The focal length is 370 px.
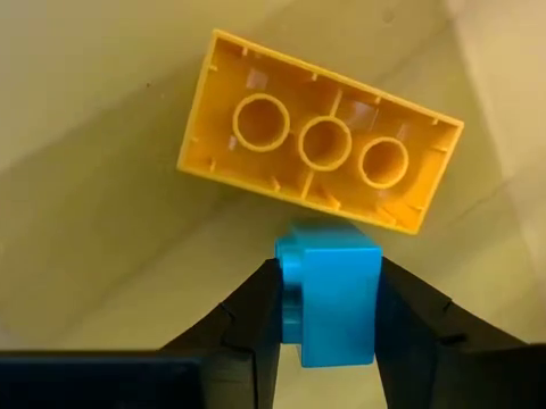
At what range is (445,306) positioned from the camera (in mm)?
72

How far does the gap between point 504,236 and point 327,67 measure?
8.7cm

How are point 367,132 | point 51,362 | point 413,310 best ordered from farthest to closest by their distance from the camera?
point 367,132
point 413,310
point 51,362

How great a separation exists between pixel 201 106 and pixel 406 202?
5.7 centimetres

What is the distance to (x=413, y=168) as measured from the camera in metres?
0.094

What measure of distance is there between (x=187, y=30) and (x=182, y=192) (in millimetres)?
45

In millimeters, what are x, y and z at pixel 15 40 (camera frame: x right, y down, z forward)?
(-67, -42, 97)

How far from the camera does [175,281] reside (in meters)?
0.121

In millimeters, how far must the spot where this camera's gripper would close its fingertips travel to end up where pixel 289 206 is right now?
23

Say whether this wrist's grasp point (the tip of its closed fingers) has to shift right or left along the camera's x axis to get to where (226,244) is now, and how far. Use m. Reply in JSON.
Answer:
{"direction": "left", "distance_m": 0.029}

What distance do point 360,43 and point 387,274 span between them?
65 mm

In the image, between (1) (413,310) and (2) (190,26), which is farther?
(2) (190,26)

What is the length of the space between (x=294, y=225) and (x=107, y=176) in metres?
0.057

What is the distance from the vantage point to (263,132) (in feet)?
0.286

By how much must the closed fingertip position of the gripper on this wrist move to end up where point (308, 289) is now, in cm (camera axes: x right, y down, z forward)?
(-0.5, 0.0, -2.0)

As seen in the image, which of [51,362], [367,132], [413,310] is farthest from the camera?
[367,132]

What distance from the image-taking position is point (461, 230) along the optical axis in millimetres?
126

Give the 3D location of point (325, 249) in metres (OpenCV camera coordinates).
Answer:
(0.013, 0.011, 0.087)

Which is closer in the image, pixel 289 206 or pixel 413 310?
pixel 413 310

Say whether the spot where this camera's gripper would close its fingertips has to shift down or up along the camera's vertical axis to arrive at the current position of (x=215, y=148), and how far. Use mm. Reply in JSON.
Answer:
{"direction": "up", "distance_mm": 34}

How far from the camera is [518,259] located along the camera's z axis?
13.2cm

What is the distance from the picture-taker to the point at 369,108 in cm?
8.9

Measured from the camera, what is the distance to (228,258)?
0.395ft

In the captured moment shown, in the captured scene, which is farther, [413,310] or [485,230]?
[485,230]

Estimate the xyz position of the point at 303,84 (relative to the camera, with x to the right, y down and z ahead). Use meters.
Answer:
(0.007, -0.028, 0.085)

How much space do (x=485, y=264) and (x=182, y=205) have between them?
4.28 inches

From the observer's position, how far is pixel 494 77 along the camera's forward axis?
4.40 inches
